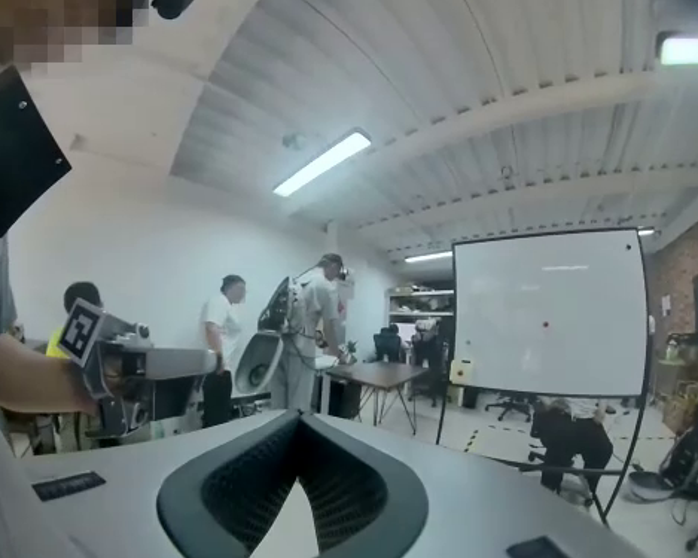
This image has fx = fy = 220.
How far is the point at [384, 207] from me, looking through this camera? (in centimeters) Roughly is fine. 441 centimeters
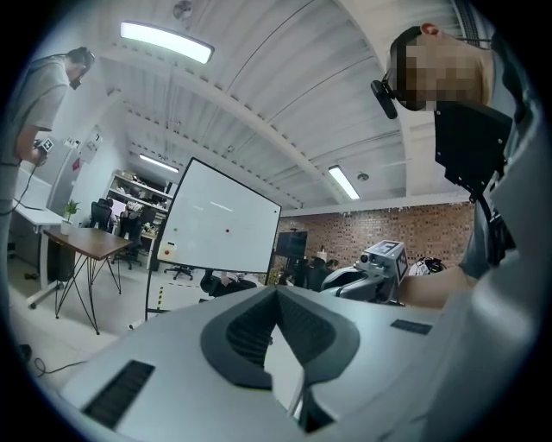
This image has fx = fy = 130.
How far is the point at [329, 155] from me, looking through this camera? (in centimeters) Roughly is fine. 282 centimeters
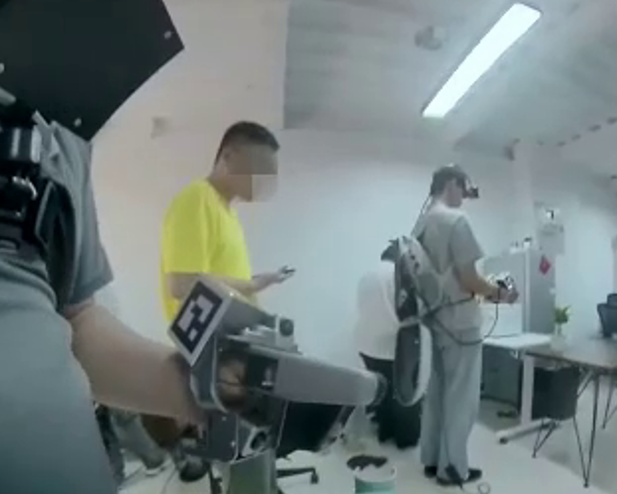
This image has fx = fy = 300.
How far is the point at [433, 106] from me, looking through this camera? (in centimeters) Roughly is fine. 269 centimeters
